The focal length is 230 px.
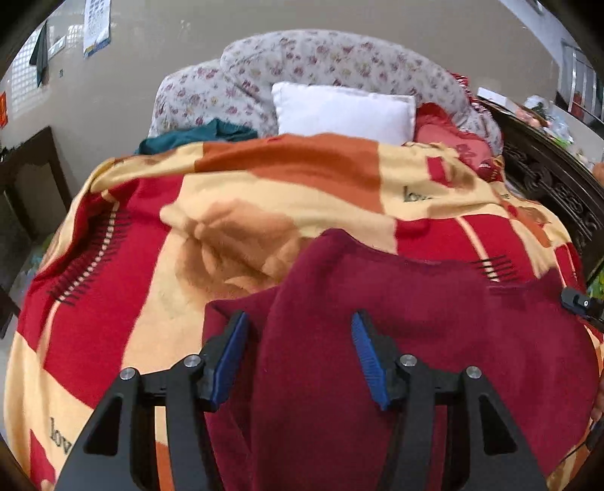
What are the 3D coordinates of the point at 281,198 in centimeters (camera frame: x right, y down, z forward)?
(-1.9, -5.7, 23.1)

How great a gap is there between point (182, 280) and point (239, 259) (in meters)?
0.049

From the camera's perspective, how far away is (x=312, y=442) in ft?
0.253

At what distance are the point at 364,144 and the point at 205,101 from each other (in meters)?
0.497

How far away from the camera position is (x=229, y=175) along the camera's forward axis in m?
0.243

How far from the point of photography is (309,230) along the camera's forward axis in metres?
0.215

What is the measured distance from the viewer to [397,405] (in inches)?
2.34

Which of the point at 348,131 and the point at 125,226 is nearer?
the point at 125,226

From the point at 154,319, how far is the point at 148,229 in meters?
0.106

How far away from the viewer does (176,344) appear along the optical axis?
130mm

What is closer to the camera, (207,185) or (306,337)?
(306,337)

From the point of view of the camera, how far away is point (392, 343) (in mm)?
84

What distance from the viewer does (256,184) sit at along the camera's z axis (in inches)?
9.50

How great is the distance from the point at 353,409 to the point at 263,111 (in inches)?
26.28

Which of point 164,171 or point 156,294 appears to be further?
point 164,171

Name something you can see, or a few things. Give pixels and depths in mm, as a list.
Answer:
- white pillow [343, 110]: 499 mm
- floral quilt [302, 60]: 492 mm
- teal cloth [196, 136]: 498 mm
- dark red fleece garment [396, 321]: 117 mm
- red cloth [449, 132]: 572 mm

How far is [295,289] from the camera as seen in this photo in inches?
4.60

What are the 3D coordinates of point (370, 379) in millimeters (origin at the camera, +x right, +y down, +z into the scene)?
(27, 48, 77)
